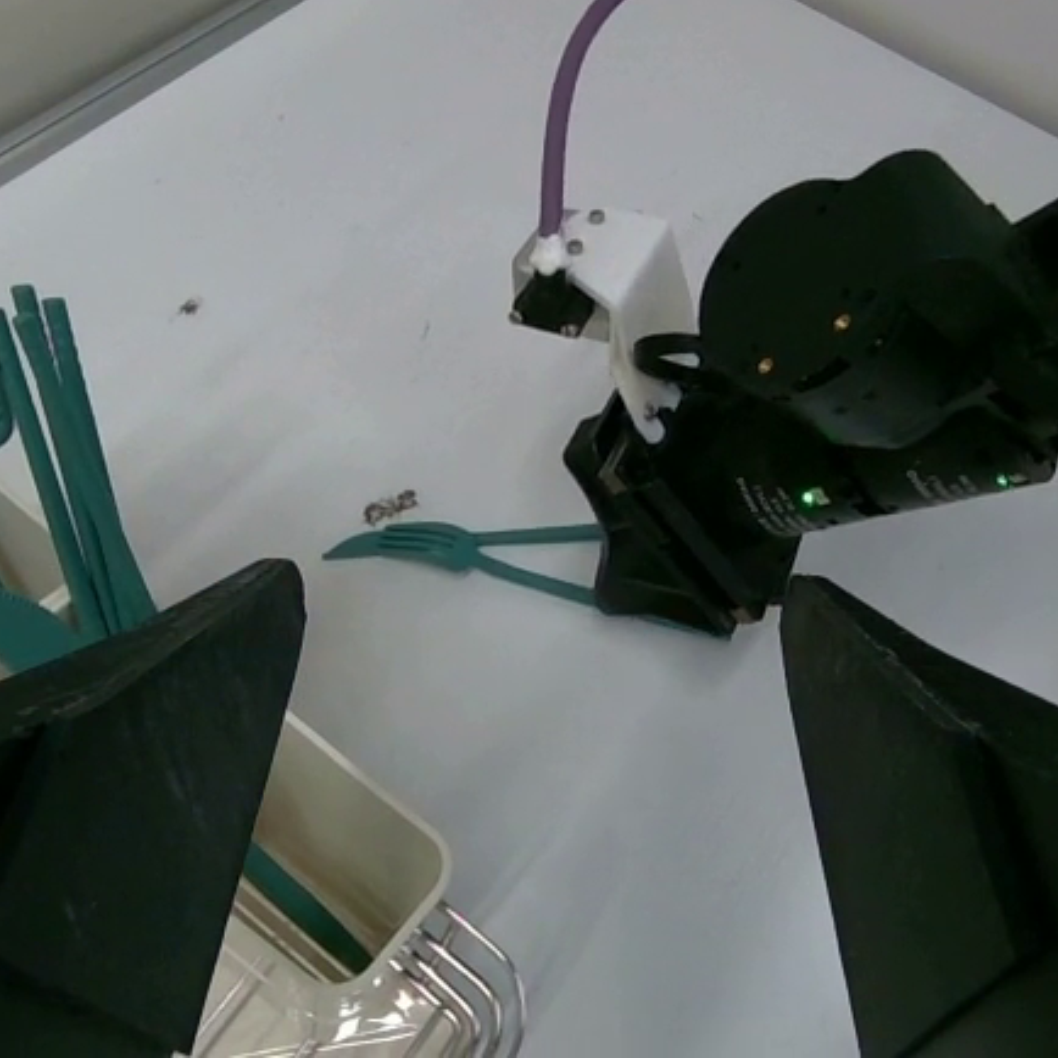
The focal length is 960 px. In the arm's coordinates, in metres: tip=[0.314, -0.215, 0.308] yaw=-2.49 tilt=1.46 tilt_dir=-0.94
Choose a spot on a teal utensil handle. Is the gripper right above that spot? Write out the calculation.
Teal utensil handle: pixel (3, 349)
Spot straight below the gripper: (471, 908)
Offset right in the image ≈ -0.129 m
Offset up in the image ≈ 0.087 m
Image right, in the arm's axes = (cos(yaw), sin(yaw)) = (cos(-2.49), sin(-2.49)) = (-0.795, -0.606)
Image up, in the arm's axes = (-sin(yaw), cos(yaw)) = (0.606, -0.795)
Move = offset right × image right + offset up × image up = -0.129 × (-0.795, -0.606) + 0.087 × (0.606, -0.795) = (0.155, 0.009) m
Target = tip + move = (0.314, -0.215) + (0.155, 0.009) = (0.469, -0.206) m
Distance to move = √(0.155² + 0.009²) = 0.155 m
Lined up (within 0.02 m)? 0.155 ≥ 0.02, so no
